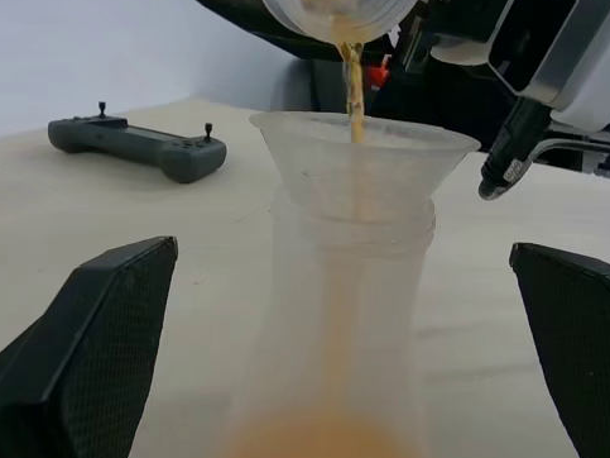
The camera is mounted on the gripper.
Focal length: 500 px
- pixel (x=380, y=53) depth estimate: 0.19 meters
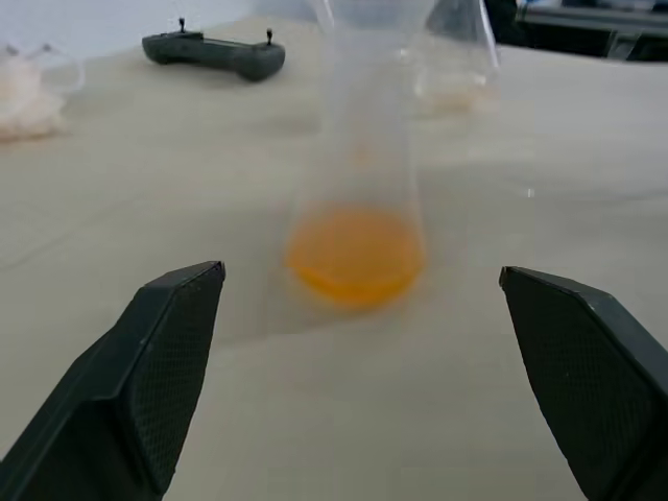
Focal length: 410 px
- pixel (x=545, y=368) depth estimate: 0.08 meters
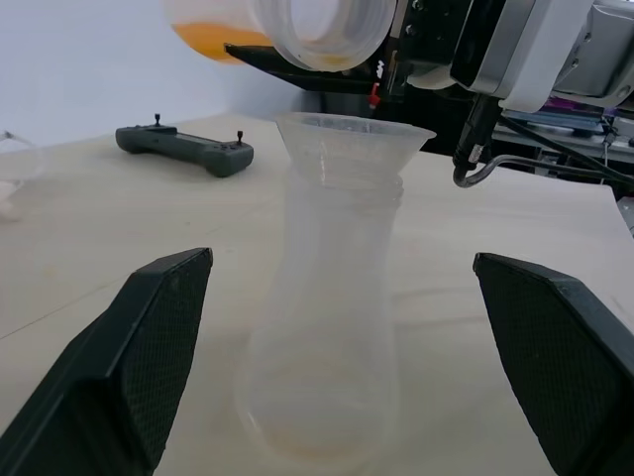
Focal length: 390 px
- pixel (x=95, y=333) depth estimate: 0.06 meters
